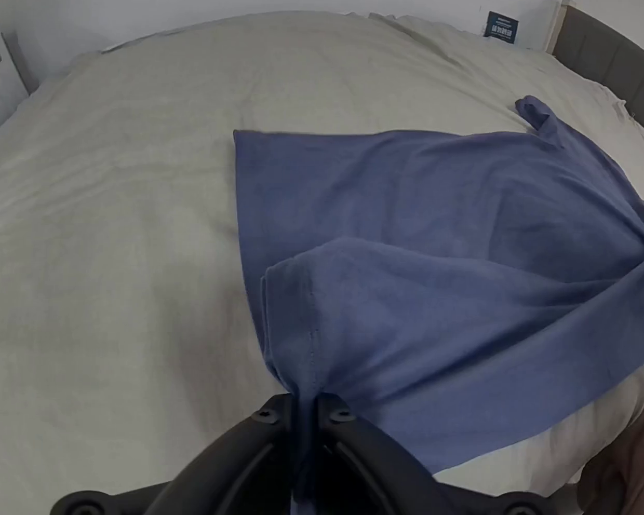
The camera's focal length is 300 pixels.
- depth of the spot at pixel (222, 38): 54.6 cm
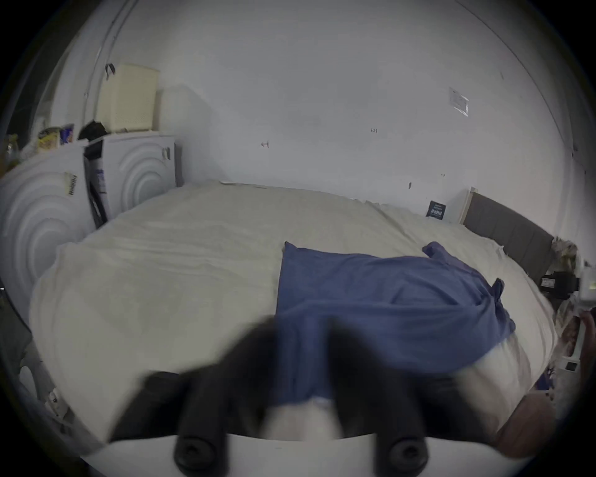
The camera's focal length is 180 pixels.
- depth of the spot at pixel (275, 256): 38.2 cm
